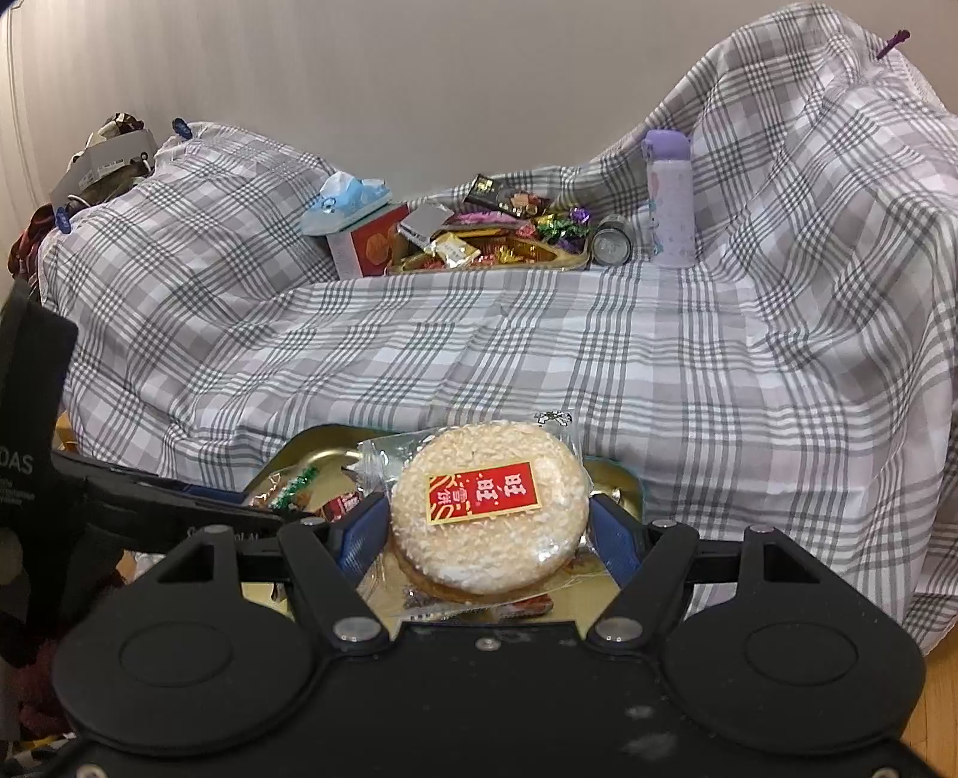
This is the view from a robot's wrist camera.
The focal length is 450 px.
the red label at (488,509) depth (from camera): 5.2 in
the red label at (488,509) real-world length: 1.3 in
